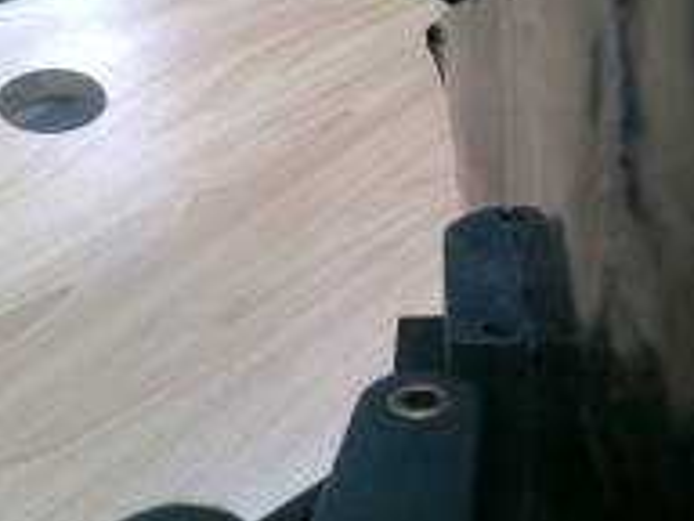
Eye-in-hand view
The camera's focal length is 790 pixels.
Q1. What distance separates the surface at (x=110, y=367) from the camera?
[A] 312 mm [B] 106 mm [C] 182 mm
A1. A

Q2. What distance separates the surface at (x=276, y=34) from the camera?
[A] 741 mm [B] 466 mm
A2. B

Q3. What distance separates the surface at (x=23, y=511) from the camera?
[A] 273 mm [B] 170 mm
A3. A

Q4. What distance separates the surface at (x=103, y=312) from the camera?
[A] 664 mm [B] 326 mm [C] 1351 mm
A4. B

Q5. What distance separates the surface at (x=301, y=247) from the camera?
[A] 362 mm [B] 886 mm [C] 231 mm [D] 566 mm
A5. A

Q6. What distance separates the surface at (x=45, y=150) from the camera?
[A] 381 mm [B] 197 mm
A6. A

